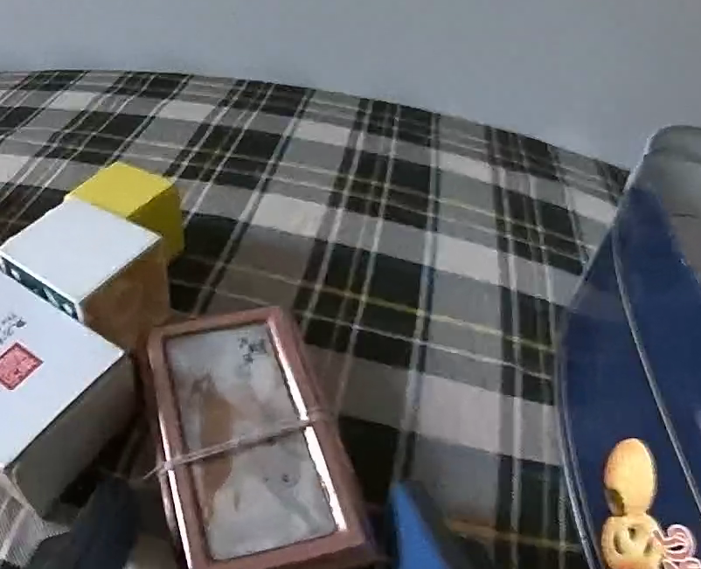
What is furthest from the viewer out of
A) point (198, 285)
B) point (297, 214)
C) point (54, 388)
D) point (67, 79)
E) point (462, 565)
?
point (67, 79)

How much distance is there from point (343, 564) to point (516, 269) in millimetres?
136

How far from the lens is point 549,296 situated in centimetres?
19.4

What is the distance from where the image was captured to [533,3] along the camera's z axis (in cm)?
24.3

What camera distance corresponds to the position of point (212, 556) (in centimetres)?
9.4

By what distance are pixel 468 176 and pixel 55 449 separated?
0.680ft

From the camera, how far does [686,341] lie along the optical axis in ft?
0.338

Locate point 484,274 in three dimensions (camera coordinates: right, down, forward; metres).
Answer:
(0.050, -0.004, 0.195)

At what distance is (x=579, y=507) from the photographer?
0.427ft

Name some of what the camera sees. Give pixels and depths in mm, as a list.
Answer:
- copper framed case [253, 440]: 114 mm
- round blue cookie tin [698, 457]: 93 mm

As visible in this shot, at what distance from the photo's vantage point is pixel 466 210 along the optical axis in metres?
0.224

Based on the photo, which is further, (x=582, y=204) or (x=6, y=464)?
(x=582, y=204)

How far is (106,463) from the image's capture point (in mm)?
119

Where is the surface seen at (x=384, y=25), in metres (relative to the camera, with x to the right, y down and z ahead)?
(0.023, -0.138, 0.264)

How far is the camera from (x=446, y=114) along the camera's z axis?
0.293 metres

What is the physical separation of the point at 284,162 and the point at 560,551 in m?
0.182

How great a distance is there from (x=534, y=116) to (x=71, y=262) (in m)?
0.256
